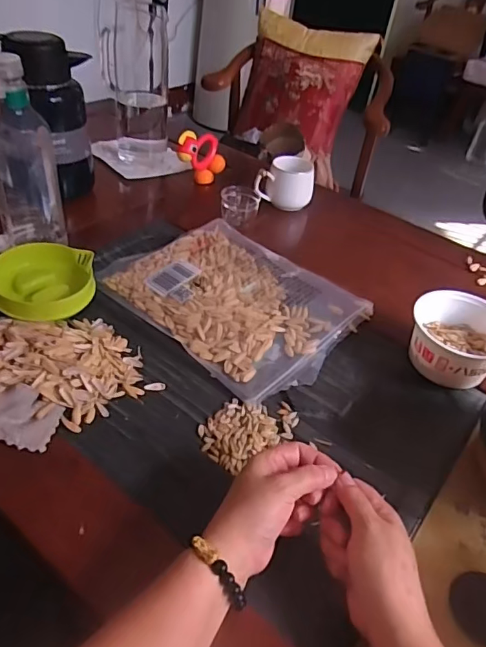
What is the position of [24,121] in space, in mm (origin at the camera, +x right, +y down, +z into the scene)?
(-273, -253, 628)

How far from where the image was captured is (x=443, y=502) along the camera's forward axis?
477 millimetres

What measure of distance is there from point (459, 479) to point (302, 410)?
16.9cm

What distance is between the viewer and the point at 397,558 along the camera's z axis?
1.154 feet

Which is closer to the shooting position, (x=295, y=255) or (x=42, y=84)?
(x=42, y=84)

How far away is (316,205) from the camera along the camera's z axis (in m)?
0.92

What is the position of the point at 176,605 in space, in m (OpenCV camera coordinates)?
(-0.043, 0.186, 0.331)

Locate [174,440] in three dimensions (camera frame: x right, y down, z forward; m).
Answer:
(-0.069, 0.118, 0.506)

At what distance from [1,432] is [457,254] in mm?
716

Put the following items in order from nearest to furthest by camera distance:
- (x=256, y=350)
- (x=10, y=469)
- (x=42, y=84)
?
(x=10, y=469), (x=256, y=350), (x=42, y=84)

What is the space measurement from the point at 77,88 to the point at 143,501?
2.044 feet

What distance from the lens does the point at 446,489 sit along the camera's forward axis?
488 millimetres

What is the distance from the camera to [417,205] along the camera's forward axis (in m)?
2.73

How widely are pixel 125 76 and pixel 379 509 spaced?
1591mm

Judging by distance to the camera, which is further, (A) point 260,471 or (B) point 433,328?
(B) point 433,328

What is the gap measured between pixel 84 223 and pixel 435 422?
2.142ft

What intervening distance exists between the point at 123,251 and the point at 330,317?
0.32 m

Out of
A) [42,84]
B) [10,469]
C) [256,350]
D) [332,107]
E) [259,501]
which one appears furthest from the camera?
[332,107]

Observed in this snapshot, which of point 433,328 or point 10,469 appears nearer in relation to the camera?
point 10,469

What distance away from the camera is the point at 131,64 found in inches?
61.84

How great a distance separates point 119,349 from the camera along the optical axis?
1.922ft

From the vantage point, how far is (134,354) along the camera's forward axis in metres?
0.59

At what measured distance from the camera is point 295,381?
1.883 ft
